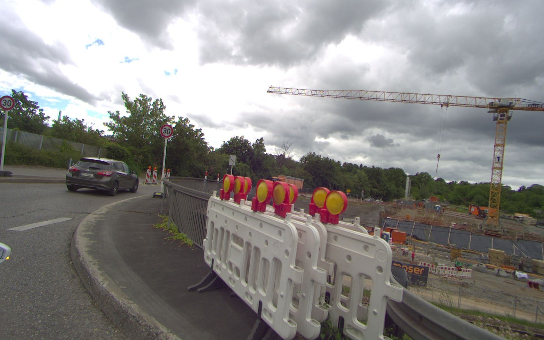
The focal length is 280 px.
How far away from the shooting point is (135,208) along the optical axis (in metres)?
8.51

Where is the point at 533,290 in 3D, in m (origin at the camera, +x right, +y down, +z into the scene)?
(28.59, 11.97, 30.73)

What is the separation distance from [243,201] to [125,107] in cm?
3926

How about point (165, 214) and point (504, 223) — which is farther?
point (504, 223)

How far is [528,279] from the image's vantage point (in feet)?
119

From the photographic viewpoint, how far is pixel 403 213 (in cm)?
7176

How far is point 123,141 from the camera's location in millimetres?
37383

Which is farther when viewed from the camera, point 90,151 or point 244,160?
point 244,160

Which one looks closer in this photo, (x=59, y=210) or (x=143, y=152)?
(x=59, y=210)

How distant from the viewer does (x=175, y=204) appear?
20.3ft

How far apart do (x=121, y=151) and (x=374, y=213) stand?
54945 millimetres

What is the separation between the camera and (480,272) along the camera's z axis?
121 ft

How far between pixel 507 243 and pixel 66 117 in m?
74.1

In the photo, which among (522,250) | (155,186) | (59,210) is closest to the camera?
(59,210)

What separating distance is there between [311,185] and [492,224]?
135 feet

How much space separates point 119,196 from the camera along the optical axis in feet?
40.5

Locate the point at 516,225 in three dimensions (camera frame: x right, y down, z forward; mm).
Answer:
(60273, 11309, 69314)

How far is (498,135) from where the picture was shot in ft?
206

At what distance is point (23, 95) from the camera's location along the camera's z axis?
153 ft

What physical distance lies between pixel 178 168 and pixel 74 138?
15374 millimetres

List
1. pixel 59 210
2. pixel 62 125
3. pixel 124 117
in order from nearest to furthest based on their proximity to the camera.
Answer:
1. pixel 59 210
2. pixel 62 125
3. pixel 124 117

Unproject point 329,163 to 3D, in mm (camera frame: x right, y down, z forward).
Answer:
(15962, -3706, 78792)

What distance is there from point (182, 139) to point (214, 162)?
10.3m
